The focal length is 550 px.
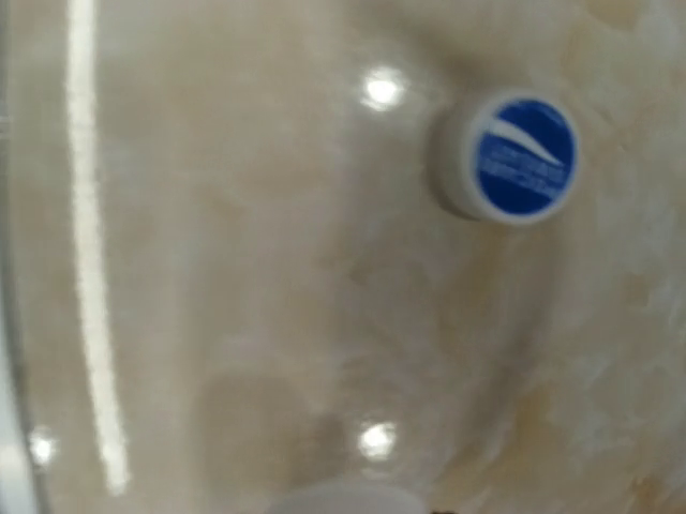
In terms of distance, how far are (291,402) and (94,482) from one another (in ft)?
0.17

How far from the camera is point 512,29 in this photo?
0.12m

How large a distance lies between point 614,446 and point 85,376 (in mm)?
148

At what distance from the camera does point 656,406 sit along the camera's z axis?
0.15 meters

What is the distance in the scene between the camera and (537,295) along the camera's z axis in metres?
0.13

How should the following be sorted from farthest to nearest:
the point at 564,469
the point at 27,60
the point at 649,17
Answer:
the point at 564,469, the point at 649,17, the point at 27,60

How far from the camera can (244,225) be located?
0.12 m

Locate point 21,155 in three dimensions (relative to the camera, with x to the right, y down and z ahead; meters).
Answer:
(-0.065, -0.021, 0.103)

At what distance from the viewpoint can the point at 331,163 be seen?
11.5cm

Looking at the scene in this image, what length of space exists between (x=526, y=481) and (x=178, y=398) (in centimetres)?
9.9

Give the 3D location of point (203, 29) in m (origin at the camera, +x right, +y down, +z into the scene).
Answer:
(-0.027, -0.046, 0.105)

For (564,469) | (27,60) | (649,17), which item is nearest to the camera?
(27,60)

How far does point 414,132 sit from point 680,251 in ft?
0.28

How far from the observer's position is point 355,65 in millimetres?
112

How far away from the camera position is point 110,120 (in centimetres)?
10.5

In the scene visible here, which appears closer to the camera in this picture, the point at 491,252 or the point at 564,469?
the point at 491,252

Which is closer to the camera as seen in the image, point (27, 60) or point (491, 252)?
point (27, 60)

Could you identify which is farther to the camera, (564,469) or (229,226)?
(564,469)

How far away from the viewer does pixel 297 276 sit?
0.392 feet

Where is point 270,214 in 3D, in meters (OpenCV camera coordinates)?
(-0.014, -0.009, 0.115)

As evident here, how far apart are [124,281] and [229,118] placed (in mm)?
41

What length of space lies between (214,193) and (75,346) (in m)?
0.05

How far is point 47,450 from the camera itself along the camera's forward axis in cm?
11.8
